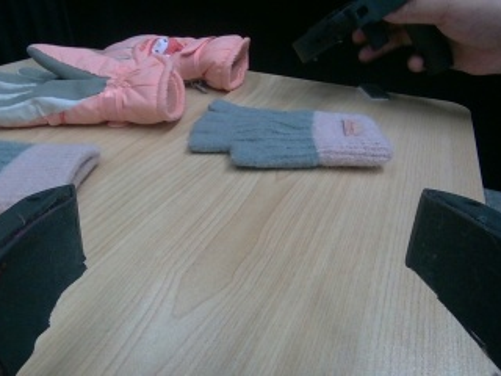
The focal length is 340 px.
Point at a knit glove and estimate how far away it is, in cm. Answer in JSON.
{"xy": [271, 138], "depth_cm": 27.7}
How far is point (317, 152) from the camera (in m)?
0.26
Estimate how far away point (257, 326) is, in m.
0.15
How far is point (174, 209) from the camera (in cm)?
21.6
